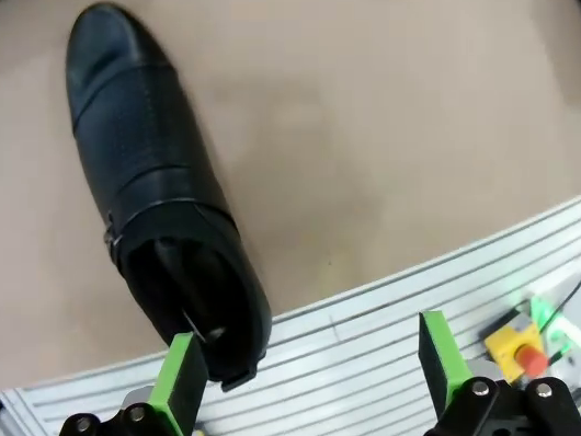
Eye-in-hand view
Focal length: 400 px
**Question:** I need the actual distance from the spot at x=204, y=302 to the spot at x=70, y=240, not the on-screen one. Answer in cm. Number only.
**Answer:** 13.5

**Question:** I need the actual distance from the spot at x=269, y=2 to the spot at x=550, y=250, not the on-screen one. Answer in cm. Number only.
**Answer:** 52.1

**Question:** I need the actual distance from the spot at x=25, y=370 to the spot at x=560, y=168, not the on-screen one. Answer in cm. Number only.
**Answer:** 56.6

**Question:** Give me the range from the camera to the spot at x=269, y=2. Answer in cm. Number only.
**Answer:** 26.6

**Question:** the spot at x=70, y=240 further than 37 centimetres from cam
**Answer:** no

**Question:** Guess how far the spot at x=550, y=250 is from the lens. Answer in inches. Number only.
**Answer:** 20.1

